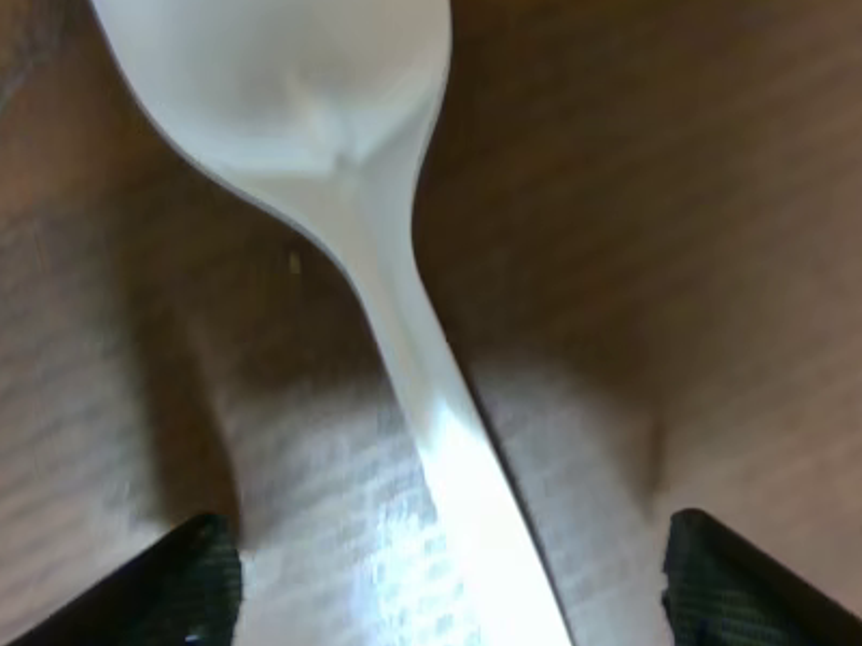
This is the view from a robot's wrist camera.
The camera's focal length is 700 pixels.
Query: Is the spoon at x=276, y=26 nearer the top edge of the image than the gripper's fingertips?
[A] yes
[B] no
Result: A
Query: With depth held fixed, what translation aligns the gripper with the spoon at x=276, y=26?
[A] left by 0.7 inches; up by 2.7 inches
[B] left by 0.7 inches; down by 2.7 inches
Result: A
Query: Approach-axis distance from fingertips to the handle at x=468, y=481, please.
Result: 0.4 inches
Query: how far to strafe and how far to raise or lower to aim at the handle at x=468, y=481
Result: right by 0.2 inches; up by 0.3 inches
